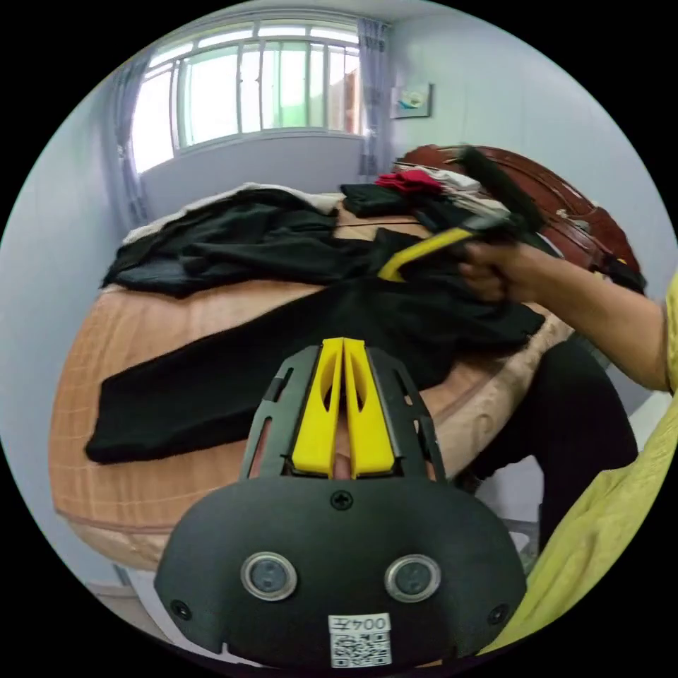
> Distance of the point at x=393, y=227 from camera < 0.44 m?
no
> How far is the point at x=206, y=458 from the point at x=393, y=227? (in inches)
48.9 in
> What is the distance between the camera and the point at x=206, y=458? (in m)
0.253 m
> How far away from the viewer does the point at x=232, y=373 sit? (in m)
0.340 m
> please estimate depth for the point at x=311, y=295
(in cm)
44.6 cm
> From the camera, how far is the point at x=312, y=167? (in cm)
210.2 cm
